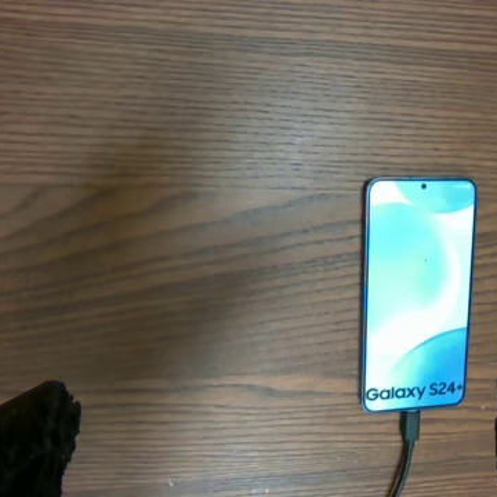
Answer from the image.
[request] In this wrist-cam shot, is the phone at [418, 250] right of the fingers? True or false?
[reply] True.
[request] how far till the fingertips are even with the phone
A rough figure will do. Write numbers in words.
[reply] Nineteen centimetres.
